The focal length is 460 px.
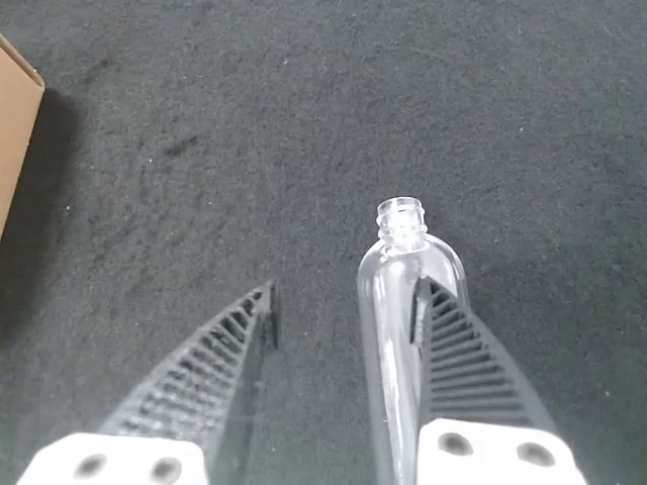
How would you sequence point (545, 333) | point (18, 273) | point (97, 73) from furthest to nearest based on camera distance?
point (97, 73) > point (18, 273) > point (545, 333)

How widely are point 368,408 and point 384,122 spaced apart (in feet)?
0.442

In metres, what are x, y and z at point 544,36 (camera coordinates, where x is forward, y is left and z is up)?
(0.237, -0.116, 0.103)

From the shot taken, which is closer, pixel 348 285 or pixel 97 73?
pixel 348 285

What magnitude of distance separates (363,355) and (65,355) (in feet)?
0.435

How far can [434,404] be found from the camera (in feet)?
0.311

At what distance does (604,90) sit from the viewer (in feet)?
0.733

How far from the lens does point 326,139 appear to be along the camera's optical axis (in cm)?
23.0

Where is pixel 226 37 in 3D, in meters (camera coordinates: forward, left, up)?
(0.258, 0.051, 0.112)

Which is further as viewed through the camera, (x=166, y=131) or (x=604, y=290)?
(x=166, y=131)

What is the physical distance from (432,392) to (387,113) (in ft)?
0.539

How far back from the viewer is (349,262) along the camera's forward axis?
0.207 metres

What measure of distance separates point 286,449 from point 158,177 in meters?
0.142

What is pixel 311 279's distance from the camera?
0.206 metres

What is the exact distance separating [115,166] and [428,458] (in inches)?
8.42

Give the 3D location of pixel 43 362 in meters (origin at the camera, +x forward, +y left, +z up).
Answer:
(0.205, 0.123, -0.056)

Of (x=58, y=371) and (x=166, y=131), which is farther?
(x=166, y=131)

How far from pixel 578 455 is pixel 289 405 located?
112 millimetres

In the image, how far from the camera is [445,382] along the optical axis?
10.0 cm

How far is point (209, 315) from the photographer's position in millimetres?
204

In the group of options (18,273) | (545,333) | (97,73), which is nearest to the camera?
(545,333)

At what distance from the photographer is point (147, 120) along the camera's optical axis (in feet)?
0.802

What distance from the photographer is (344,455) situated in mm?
181
